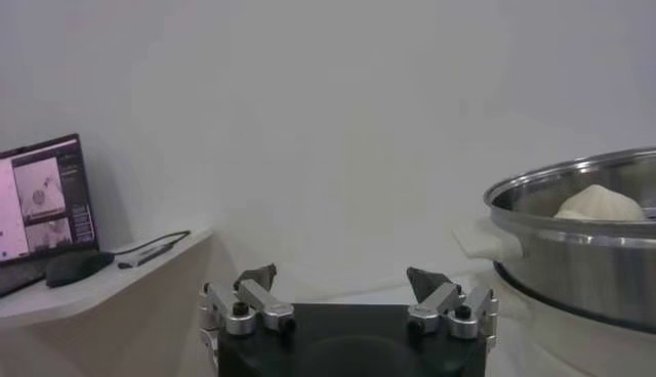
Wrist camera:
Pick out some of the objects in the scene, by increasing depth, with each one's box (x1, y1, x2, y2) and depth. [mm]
1. stainless steel steamer pot: [453, 149, 656, 333], 224 mm
2. white steamed bun: [555, 184, 646, 221], 354 mm
3. black computer mouse: [46, 250, 115, 288], 502 mm
4. laptop: [0, 134, 98, 297], 713 mm

